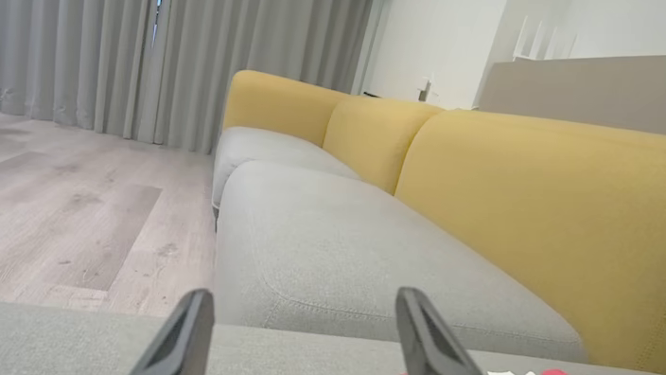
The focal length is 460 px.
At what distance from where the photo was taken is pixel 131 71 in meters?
3.33

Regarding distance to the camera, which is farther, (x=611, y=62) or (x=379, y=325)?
(x=611, y=62)

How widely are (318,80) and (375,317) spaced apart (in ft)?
10.48

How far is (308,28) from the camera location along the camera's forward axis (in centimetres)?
358.5

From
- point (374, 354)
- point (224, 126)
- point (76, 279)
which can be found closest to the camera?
point (374, 354)

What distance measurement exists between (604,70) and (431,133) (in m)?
0.50

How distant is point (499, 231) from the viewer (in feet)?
3.59

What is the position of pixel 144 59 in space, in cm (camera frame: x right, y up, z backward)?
(-132.4, 89.3, -333.9)

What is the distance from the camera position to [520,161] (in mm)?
1111

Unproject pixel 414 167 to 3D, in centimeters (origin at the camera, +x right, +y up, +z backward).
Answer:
(27.8, 6.4, -164.0)

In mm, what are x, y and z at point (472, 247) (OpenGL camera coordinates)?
(348, -152, -1172)

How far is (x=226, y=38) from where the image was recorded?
136.03 inches

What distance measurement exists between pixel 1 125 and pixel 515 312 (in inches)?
121.75

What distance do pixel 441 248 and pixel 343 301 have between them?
39.0 centimetres

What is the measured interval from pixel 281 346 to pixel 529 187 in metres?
0.83

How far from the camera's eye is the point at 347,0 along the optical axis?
3.62 m

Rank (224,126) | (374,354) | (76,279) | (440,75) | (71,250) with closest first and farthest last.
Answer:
1. (374,354)
2. (76,279)
3. (71,250)
4. (440,75)
5. (224,126)

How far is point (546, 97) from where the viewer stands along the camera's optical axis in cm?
157.5

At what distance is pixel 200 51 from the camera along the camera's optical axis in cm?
342.8

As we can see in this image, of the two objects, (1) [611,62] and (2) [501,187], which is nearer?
(2) [501,187]

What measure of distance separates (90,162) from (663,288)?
2.48m

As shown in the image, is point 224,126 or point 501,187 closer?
point 501,187

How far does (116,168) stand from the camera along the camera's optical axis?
2.43 metres
